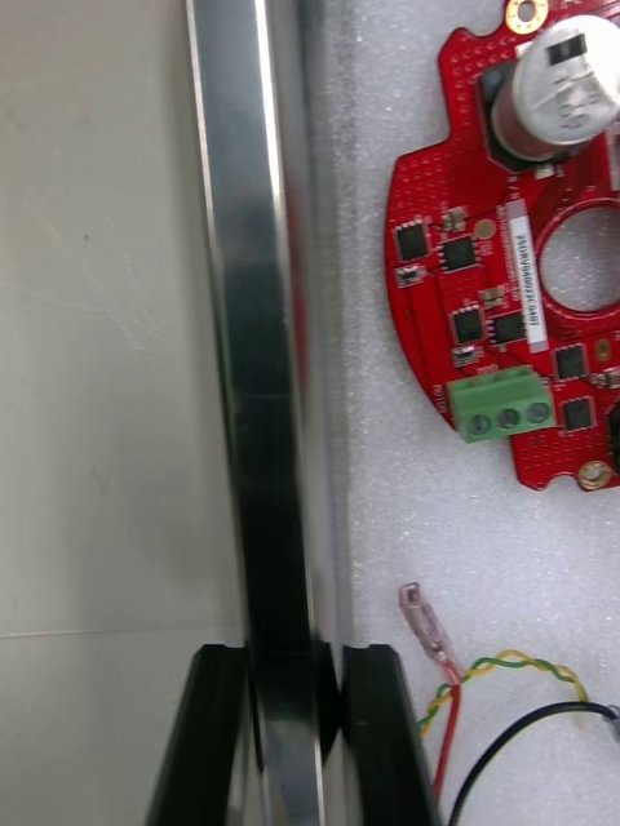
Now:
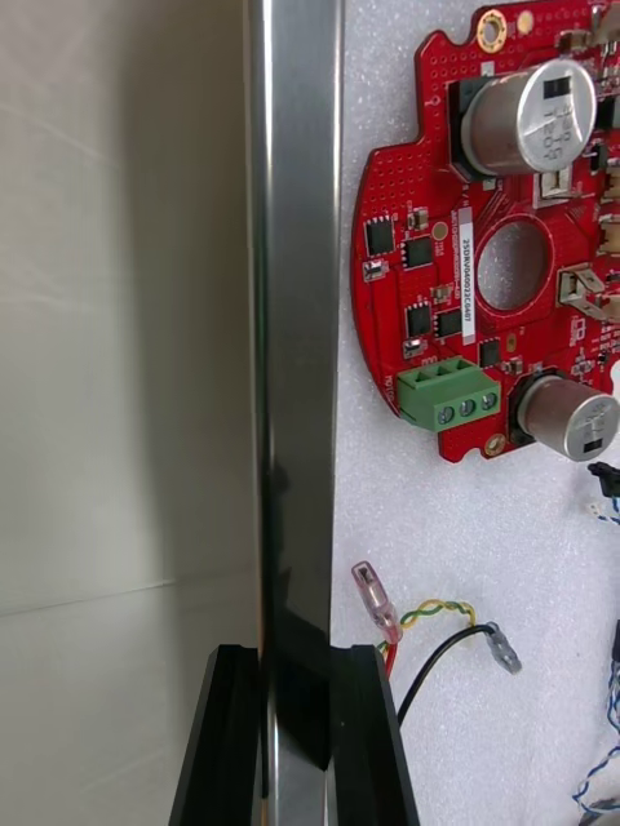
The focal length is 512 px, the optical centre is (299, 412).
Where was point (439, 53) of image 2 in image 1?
moved
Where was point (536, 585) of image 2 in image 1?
out of view
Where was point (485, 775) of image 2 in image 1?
out of view
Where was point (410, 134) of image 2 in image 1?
moved
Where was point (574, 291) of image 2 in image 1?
out of view
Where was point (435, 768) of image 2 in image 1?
out of view
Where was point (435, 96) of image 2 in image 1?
moved
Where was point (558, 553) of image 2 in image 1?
out of view
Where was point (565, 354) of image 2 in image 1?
out of view
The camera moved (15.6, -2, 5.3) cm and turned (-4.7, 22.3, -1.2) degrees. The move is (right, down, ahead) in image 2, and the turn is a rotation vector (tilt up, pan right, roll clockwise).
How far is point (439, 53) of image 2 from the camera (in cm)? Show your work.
Match in image 1: it moved, so can't triangulate
Depth: about 11.6 cm
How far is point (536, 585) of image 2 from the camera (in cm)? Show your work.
Match in image 1: out of view, so can't triangulate
Depth: about 19.9 cm
